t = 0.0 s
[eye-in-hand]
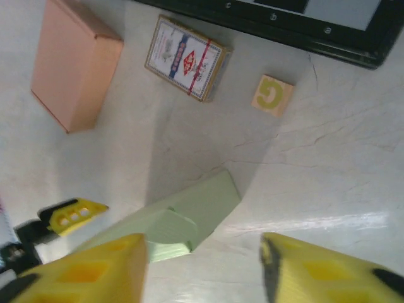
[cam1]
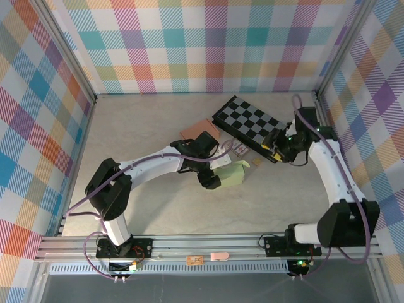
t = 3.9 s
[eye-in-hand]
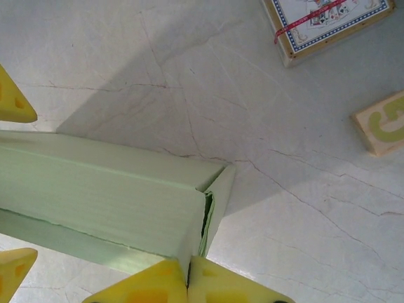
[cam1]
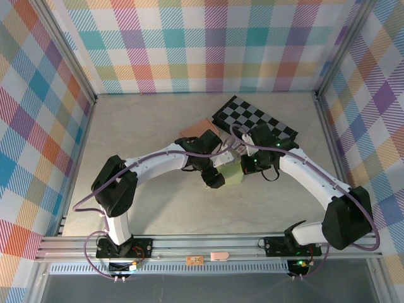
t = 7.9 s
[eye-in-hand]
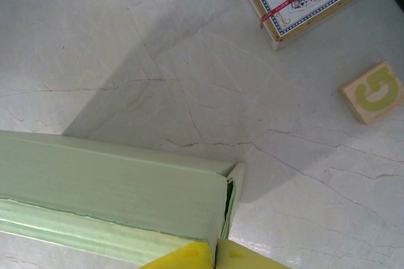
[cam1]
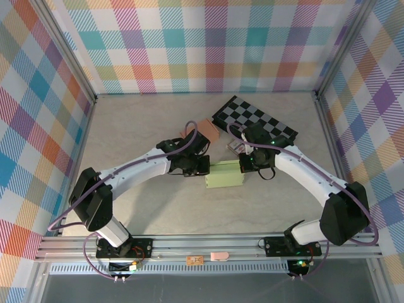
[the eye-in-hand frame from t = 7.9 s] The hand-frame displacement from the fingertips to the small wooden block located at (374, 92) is 4.0 in to the right, 1.3 in up and 3.9 in forward.
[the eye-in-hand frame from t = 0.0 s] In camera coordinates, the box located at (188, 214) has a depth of 8.1 in.
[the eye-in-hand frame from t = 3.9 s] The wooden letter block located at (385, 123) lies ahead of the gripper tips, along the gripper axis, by 3.5 in.
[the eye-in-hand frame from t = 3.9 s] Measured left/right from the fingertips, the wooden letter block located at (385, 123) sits 4.6 in to the right.
